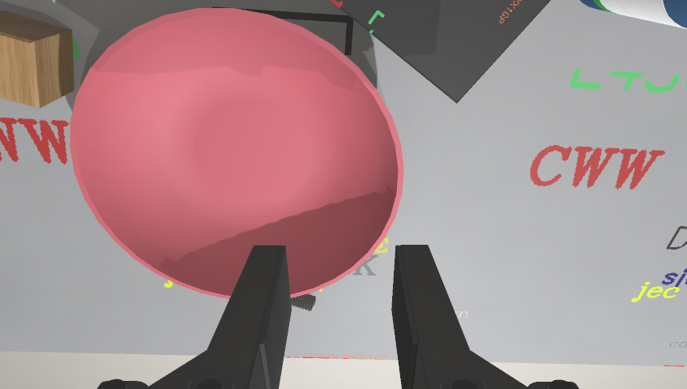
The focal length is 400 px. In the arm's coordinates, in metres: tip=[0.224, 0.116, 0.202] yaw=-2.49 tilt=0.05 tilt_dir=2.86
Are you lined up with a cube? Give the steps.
Cube: at (34, 61)
Where the gripper would land: (337, 109)
Offset right in the image: about -0.139 m
Offset up in the image: about 0.033 m
Image right, in the arm's axes = (cos(yaw), sin(yaw)) = (cos(-2.49), sin(-2.49)) = (-0.795, -0.606)
Image up, in the arm's axes = (-sin(yaw), cos(yaw)) = (0.606, -0.795)
Move = offset right * image right + offset up * image up = -0.139 * (-0.795, -0.606) + 0.033 * (0.606, -0.795) = (0.131, 0.058) m
Target = tip + move = (0.224, 0.116) + (0.131, 0.058) = (0.355, 0.174) m
Length of the move = sqrt(0.131^2 + 0.058^2) = 0.143 m
Lined up (within 0.02 m)? 0.143 >= 0.02, so no
